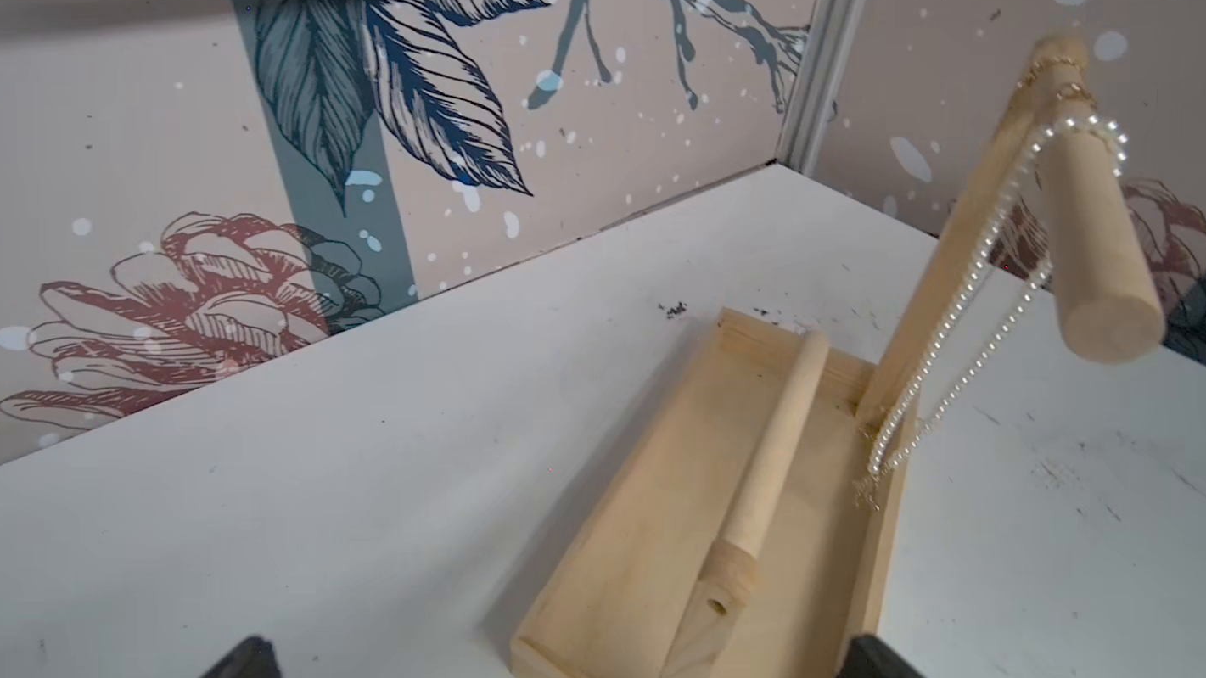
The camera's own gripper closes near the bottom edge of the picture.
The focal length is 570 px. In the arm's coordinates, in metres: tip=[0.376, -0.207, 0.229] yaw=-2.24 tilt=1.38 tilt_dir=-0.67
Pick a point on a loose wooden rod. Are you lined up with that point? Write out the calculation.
Loose wooden rod: at (775, 445)
Going straight down, the gripper lands: below the image
Error right in the image ~ 0.086 m
Error up in the image ~ 0.106 m
Image right, in the arm's axes = (cos(yaw), sin(yaw)) = (cos(-2.24), sin(-2.24)) = (-0.620, -0.784)
Image up, in the arm's axes = (-sin(yaw), cos(yaw)) = (0.784, -0.620)
Move = error right * image right + error up * image up = 0.086 * (-0.620, -0.784) + 0.106 * (0.784, -0.620) = (0.030, -0.133) m
New position = tip + move = (0.376, -0.207) + (0.030, -0.133) = (0.406, -0.340) m
Distance to move = sqrt(0.030**2 + (-0.133)**2) = 0.136 m
Lined up (within 0.02 m)? 0.136 >= 0.02, so no
